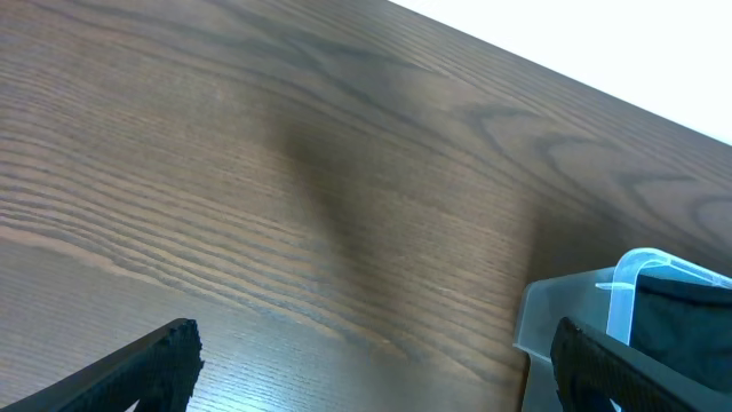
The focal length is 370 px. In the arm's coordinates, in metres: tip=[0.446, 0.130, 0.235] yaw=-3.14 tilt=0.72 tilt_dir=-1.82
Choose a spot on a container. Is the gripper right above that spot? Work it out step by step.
Container: pixel (590, 296)
Where the gripper would land: (308, 309)
Gap right in the image: about 0.195 m
Gap up in the image: about 0.013 m
Image right, in the arm's axes = (cos(yaw), sin(yaw)) = (cos(-3.14), sin(-3.14)) = (-1.000, -0.002)
Image up, in the arm's axes = (-sin(yaw), cos(yaw)) = (0.002, -1.000)
Move = gap right * image right + gap up * image up = 0.195 * (-1.000, -0.002) + 0.013 * (0.002, -1.000) = (-0.195, -0.013) m
New position = tip + move = (0.446, 0.130) + (-0.195, -0.013) = (0.251, 0.117) m
Length of the move = sqrt((-0.195)^2 + (-0.013)^2) = 0.195 m
Lined up (within 0.02 m)? 0.195 >= 0.02, so no
